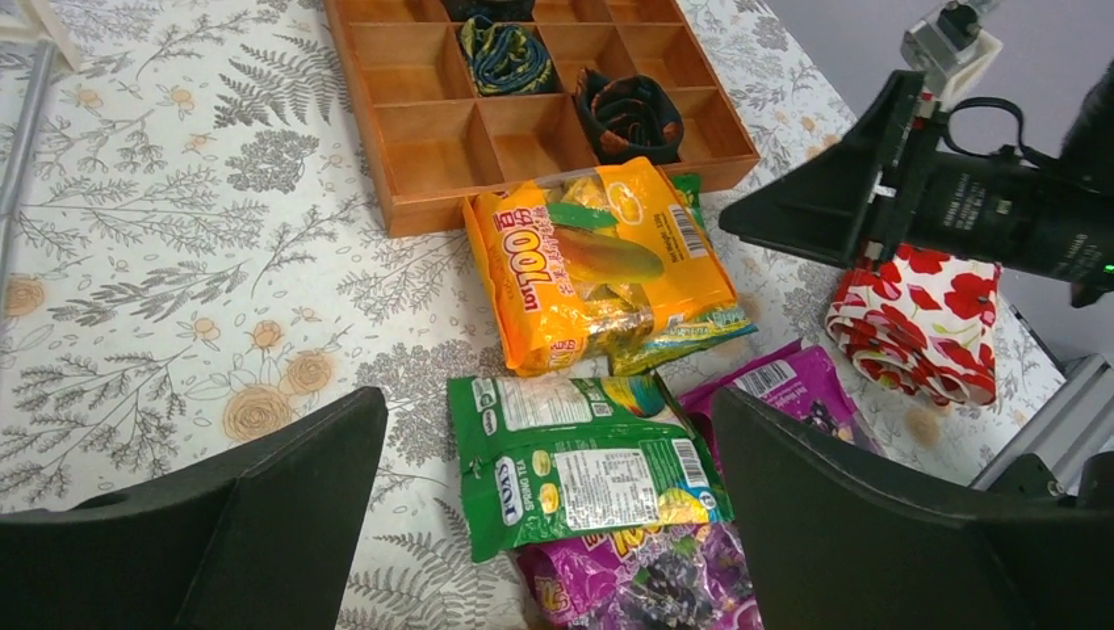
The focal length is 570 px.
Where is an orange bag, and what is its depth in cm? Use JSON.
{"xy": [601, 269], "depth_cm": 39.8}
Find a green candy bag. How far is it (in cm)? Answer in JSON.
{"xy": [586, 458], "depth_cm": 35.2}
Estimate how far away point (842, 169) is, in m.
0.308
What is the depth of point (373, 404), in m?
0.137
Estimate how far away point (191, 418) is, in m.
0.346
